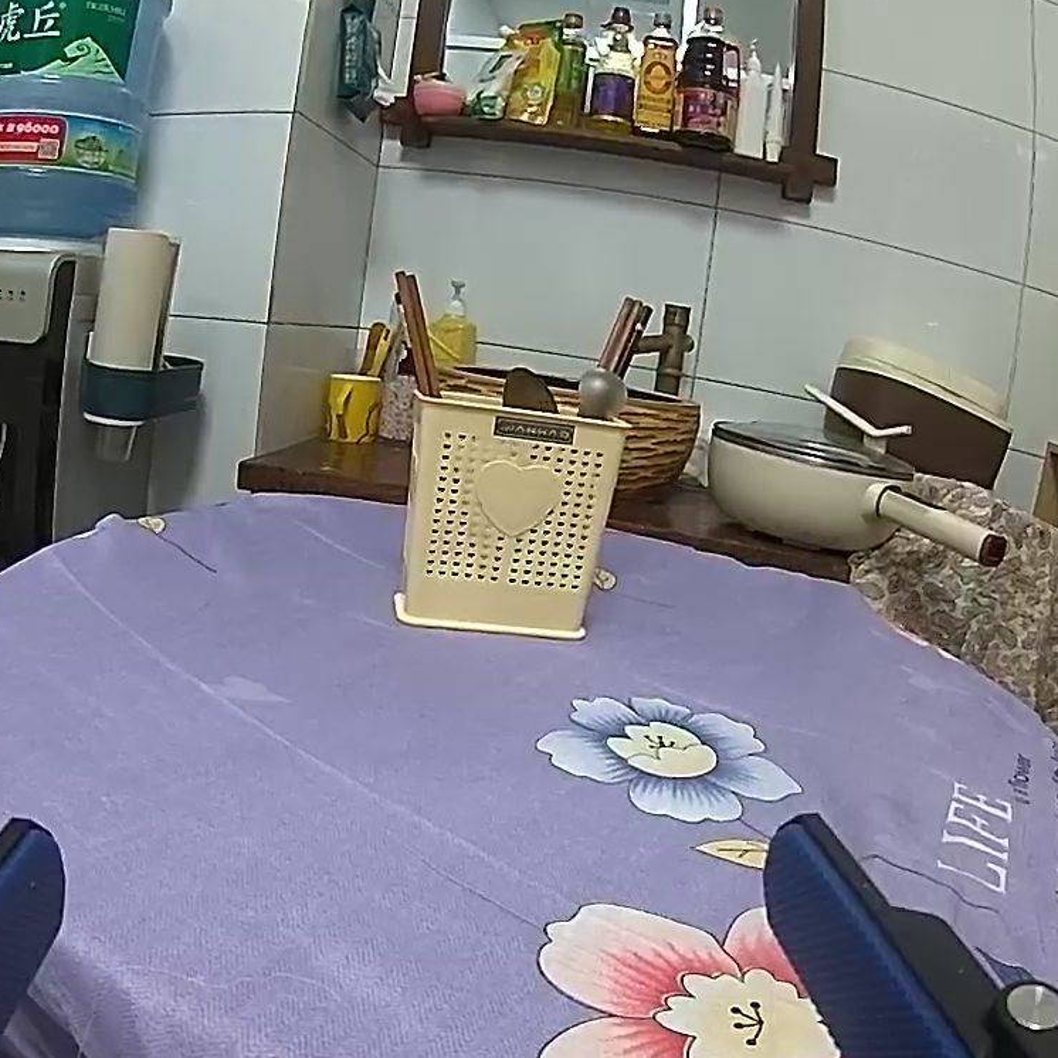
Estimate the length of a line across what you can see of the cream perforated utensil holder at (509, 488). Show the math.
Real span ≈ 13.2 cm
Edge pixels: (408, 507), (603, 527)
Span in pixels = √((603 - 408)² + (527 - 507)²) = 196 px
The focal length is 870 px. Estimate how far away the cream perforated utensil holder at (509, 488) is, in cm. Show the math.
Depth = focal length · real span / span in pixels = 870 · 13.2 / 196 = 58.6 cm
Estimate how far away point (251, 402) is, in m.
1.17
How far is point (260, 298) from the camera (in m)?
1.13
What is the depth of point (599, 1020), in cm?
24.8
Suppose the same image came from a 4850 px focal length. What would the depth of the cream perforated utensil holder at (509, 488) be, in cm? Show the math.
Depth = focal length · real span / span in pixels = 4850 · 13.2 / 196 = 326.6 cm
